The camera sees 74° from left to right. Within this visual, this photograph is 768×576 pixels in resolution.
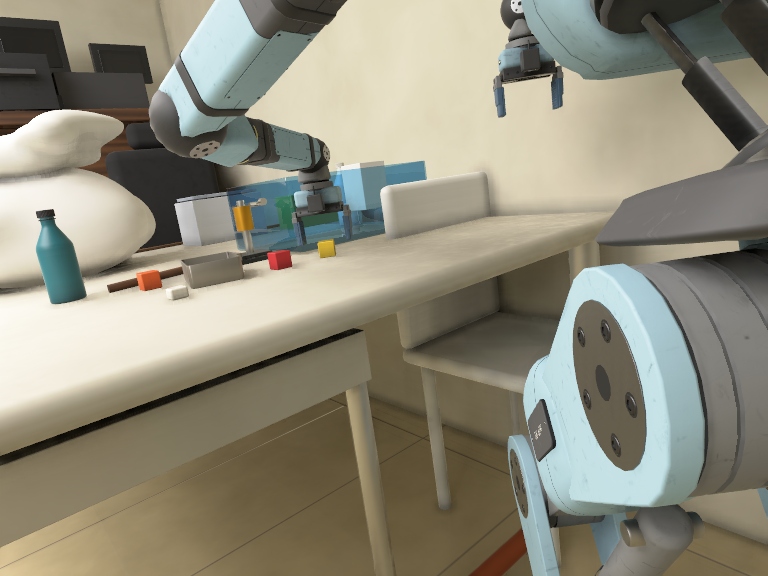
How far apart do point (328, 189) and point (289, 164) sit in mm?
137

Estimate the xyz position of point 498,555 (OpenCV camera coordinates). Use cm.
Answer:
(24.0, 56.0, 106.5)

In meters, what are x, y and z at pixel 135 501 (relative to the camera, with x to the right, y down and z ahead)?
(-0.820, 0.705, 1.680)

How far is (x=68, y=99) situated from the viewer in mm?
2291

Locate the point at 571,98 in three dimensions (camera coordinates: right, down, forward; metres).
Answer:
(0.457, -0.462, 1.240)

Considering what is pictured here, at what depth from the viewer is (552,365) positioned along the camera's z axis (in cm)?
44.3

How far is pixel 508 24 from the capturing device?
0.943 m

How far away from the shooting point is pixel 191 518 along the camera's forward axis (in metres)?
1.545

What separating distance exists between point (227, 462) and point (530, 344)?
1205 millimetres

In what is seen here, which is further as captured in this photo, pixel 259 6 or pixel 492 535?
pixel 492 535

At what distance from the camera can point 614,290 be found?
0.957 feet

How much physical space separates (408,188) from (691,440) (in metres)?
1.091

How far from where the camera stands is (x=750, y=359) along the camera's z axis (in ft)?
0.841

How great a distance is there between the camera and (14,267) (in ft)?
4.142

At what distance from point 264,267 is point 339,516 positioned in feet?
2.609

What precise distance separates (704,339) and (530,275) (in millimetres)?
1220

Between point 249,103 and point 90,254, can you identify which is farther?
point 90,254

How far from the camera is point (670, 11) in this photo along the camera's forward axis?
38.7 cm

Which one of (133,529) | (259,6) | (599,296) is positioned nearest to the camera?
(599,296)

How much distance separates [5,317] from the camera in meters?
0.927

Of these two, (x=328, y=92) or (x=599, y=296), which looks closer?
(x=599, y=296)

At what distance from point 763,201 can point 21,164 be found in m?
1.563

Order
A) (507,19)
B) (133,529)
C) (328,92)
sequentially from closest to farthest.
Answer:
(507,19)
(133,529)
(328,92)
